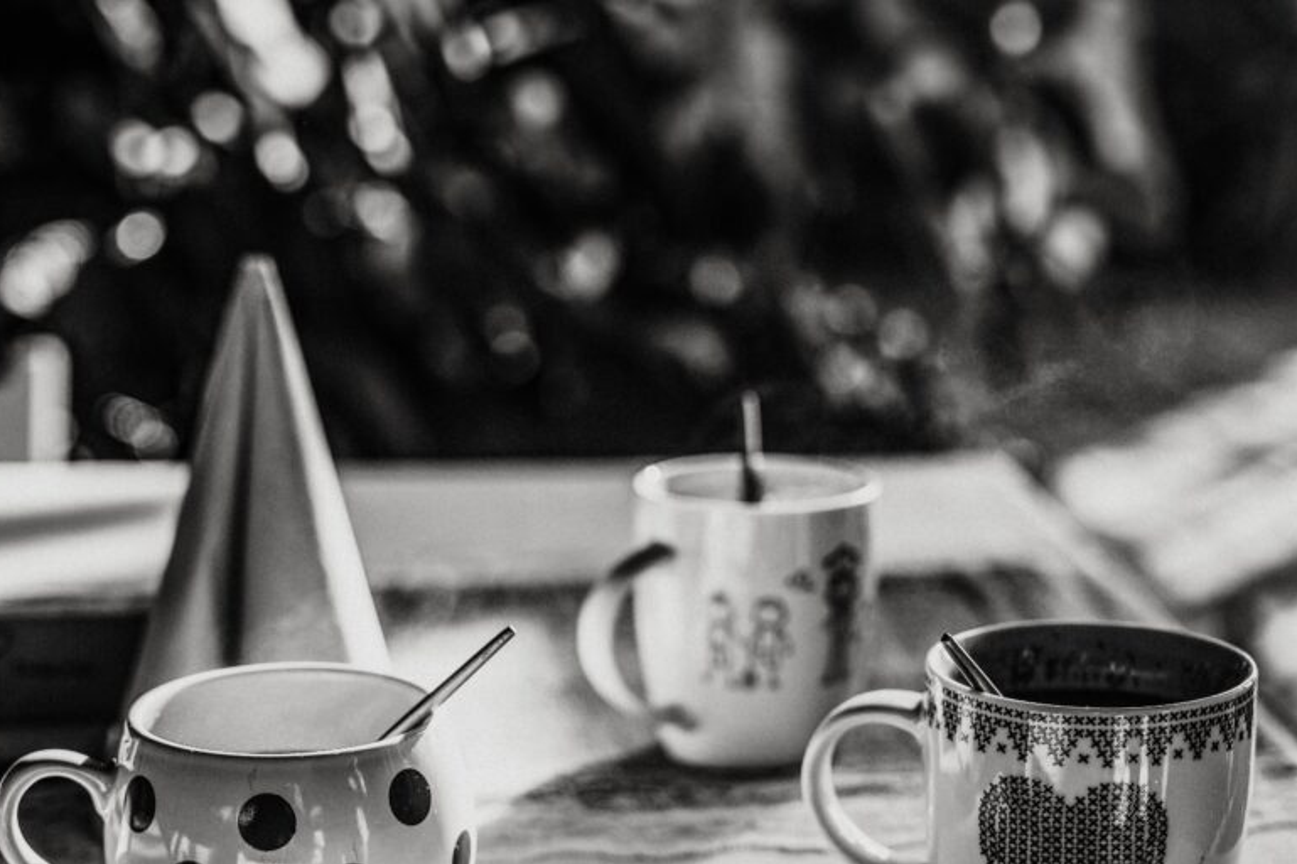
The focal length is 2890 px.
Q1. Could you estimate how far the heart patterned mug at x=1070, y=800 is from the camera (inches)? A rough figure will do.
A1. Maybe 30 inches.

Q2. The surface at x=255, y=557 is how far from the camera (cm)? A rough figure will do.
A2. Estimated at 88 centimeters.

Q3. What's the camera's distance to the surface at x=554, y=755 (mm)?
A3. Close to 986 millimeters.

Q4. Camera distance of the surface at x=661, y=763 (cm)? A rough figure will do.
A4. Its depth is about 98 centimeters.

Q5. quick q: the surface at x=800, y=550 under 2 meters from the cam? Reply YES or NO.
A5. YES.

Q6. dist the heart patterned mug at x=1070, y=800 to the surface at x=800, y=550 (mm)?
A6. About 208 millimeters.

